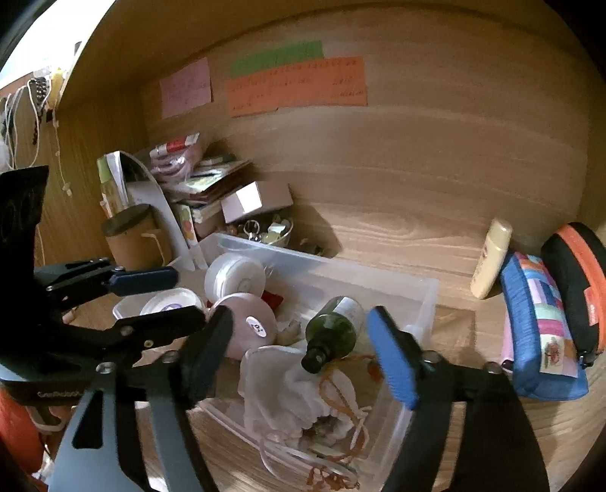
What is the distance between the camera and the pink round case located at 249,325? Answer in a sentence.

The distance between the lens and the pink round case located at 249,325 is 181 mm.

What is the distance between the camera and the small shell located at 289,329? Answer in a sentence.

The distance between the lens and the small shell located at 289,329 is 239 mm.

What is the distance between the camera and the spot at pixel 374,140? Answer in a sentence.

The distance between the lens and the spot at pixel 374,140 is 245 mm.

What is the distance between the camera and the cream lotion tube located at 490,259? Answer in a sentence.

The distance between the lens and the cream lotion tube located at 490,259 is 200 mm.

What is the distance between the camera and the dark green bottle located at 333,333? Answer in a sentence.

The distance between the lens and the dark green bottle located at 333,333 is 159 mm.

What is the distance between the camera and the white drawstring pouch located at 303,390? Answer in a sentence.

The distance between the lens and the white drawstring pouch located at 303,390 is 128 mm.

